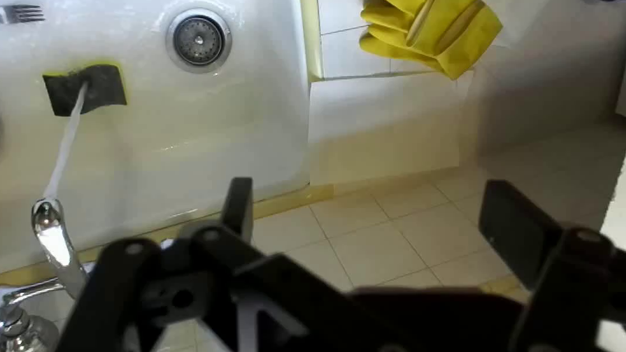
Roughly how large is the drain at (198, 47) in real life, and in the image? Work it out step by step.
Real size ≈ 10.9 cm
Edge pixels: (198, 9), (198, 73)
Apparent size = 73 - 9 = 64 px
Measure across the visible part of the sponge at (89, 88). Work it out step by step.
Real size ≈ 11.5 cm
Edge pixels: (49, 96), (121, 82)
Apparent size = sqrt((121 - 49)^2 + (96 - 82)^2) = 73 px
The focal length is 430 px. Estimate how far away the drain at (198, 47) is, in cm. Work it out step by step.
Depth = focal length * real size / apparent size = 430 * 10.9 / 64 = 73.2 cm
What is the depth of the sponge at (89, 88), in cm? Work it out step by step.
Depth = focal length * real size / apparent size = 430 * 11.5 / 73 = 67.7 cm
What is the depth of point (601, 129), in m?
0.826
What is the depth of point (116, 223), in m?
0.702
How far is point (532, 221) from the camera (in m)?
0.127
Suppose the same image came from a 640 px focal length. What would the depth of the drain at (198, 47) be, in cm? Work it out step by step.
Depth = focal length * real size / apparent size = 640 * 10.9 / 64 = 109.0 cm
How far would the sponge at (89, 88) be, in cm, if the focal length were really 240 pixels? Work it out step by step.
Depth = focal length * real size / apparent size = 240 * 11.5 / 73 = 37.8 cm
